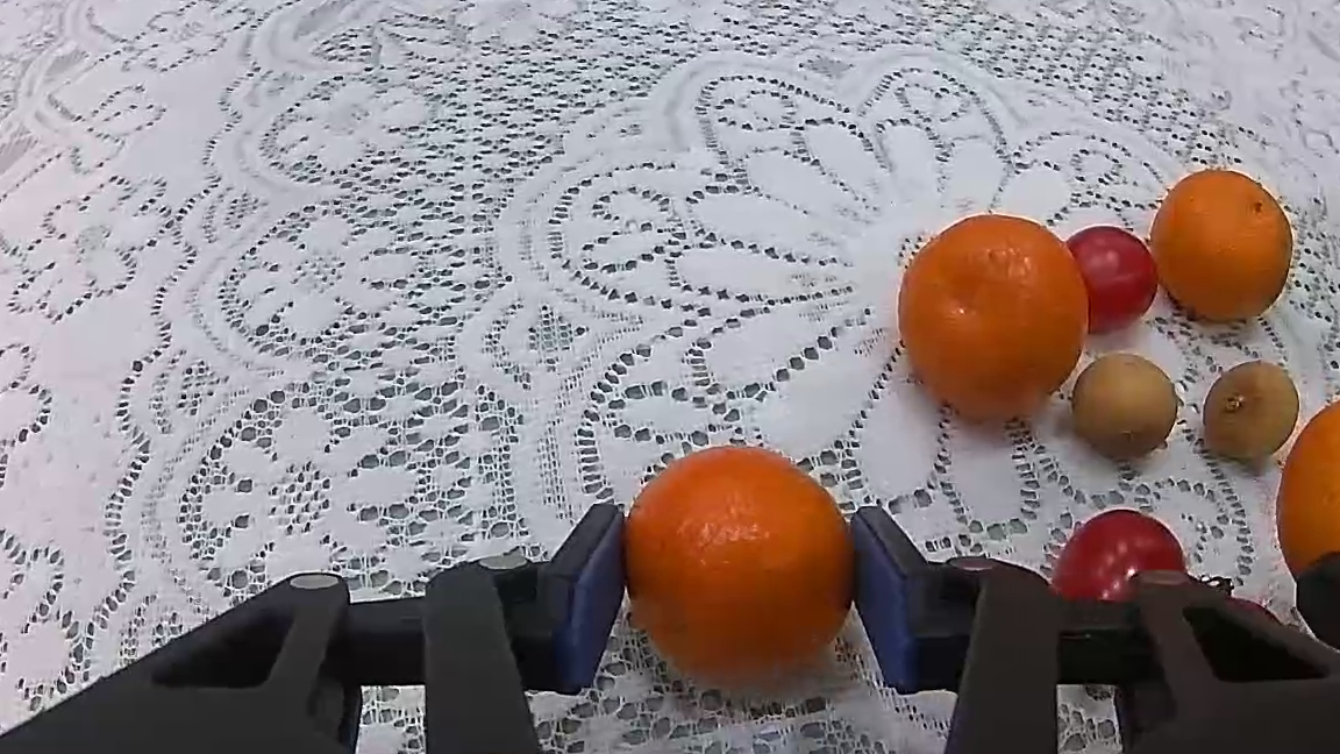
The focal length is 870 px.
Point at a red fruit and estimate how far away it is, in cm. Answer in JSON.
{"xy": [1113, 262], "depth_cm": 22.3}
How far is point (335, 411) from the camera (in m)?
0.19
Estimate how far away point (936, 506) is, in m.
0.19
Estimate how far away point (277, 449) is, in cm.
18.4
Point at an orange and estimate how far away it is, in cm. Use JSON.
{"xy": [990, 304], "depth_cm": 19.0}
